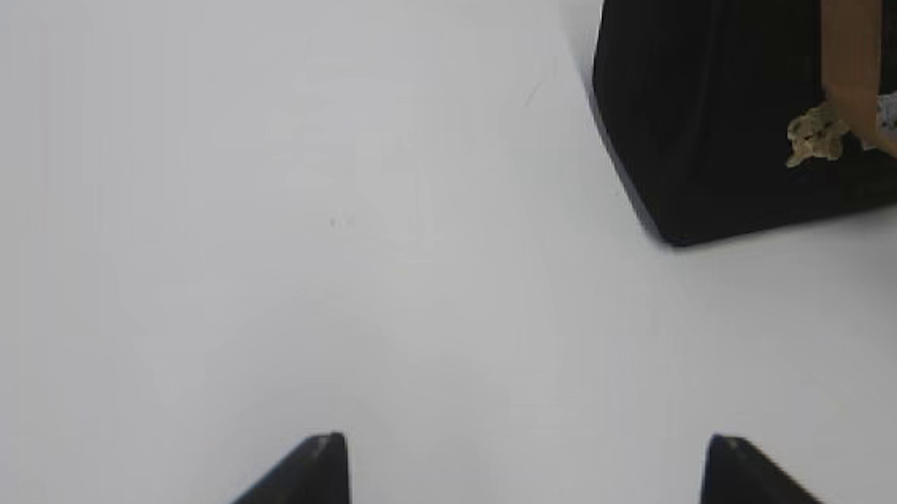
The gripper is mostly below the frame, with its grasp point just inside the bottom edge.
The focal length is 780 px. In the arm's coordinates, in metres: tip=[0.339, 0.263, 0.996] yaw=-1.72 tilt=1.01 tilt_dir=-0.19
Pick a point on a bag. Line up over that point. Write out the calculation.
Bag: pixel (746, 86)
Where the gripper would land: below the image
Offset right in the image ~ 0.103 m
Offset up in the image ~ 0.228 m
Image right, in the arm's axes = (cos(yaw), sin(yaw)) = (cos(-1.72), sin(-1.72)) = (-0.149, -0.989)
Image up, in the arm's axes = (-sin(yaw), cos(yaw)) = (0.989, -0.149)
Move = offset right * image right + offset up * image up = 0.103 * (-0.149, -0.989) + 0.228 * (0.989, -0.149) = (0.210, -0.136) m
Goal = tip + move = (0.339, 0.263) + (0.210, -0.136) = (0.549, 0.127) m
Distance to move = sqrt(0.210**2 + (-0.136)**2) = 0.250 m
Lined up to begin with (within 0.02 m)? 0.250 >= 0.02, so no
